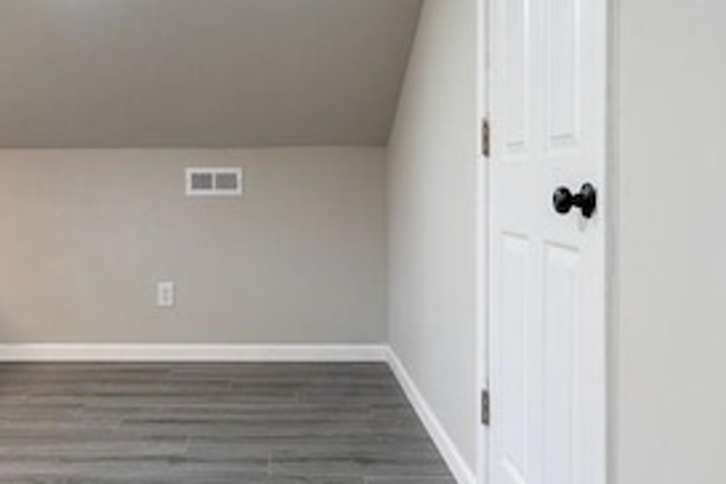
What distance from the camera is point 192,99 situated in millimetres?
3508

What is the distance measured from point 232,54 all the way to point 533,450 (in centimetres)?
219

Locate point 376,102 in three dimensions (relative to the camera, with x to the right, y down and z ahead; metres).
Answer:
(0.04, -0.71, 3.64)

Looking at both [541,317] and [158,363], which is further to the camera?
[158,363]

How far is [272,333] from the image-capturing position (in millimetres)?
4044

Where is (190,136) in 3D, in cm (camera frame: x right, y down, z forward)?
(-96, -58, 383)

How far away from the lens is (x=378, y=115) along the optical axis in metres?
3.75

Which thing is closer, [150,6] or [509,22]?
[509,22]

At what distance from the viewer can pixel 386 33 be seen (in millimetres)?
3183

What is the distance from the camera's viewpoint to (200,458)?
257 cm

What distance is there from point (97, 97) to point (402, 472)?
226cm

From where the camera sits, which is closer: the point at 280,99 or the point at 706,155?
the point at 706,155

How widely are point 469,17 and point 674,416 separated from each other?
4.72 ft

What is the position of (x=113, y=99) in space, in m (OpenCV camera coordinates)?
(-1.26, -0.72, 3.46)

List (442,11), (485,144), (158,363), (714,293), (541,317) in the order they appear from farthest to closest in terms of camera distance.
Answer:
(158,363) → (442,11) → (485,144) → (541,317) → (714,293)

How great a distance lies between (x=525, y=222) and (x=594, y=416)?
0.53 metres

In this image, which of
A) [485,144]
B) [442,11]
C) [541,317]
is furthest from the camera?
[442,11]

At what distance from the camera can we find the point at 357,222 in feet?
13.4

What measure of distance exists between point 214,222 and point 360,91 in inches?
44.0

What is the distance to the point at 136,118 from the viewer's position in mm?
3623

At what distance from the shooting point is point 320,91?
11.6ft

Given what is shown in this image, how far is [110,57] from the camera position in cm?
317

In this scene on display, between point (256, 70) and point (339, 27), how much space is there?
467 mm
